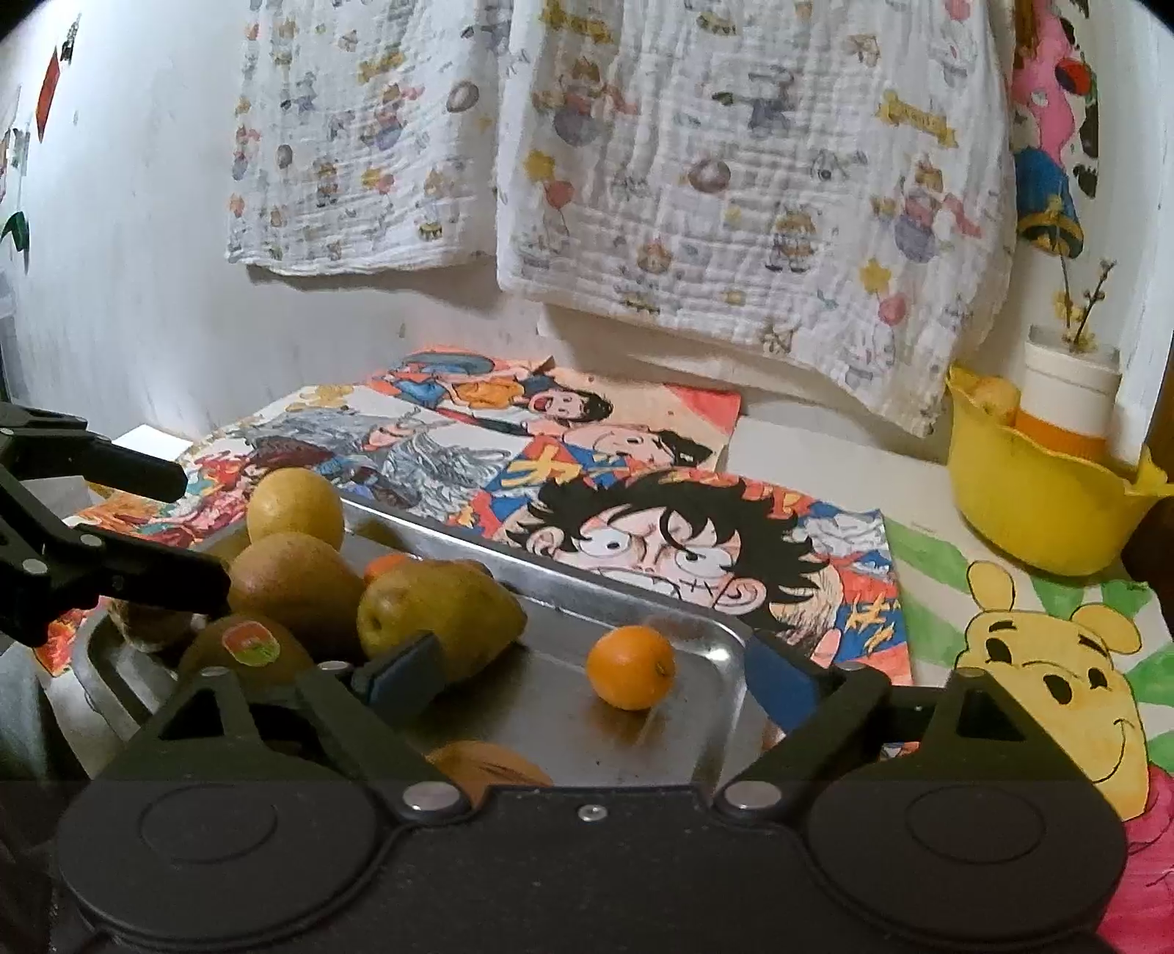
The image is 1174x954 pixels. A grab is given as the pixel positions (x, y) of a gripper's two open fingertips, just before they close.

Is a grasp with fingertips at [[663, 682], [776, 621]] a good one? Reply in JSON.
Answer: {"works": false, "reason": "finger_hits_object"}

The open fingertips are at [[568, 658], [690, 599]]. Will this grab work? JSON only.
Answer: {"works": false, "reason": "slips"}

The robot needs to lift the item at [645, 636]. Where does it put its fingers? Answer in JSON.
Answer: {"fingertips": [[558, 729], [697, 655]]}

